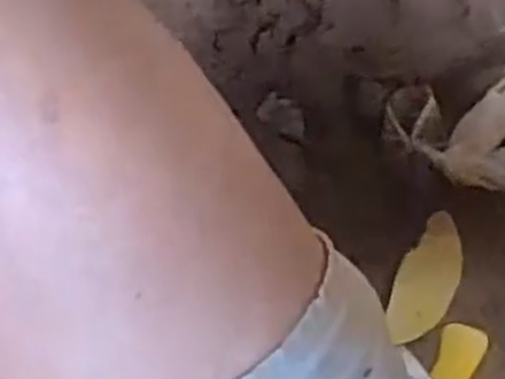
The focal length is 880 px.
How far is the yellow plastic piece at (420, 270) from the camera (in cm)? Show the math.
Edges: (450, 216), (398, 345)
Physical span: about 12.2 cm
Span in pixels = sqrt((450 - 398)^2 + (345 - 216)^2) = 139 px
Depth = focal length * physical span / span in pixels = 880 * 12.2 / 139 = 77.2 cm
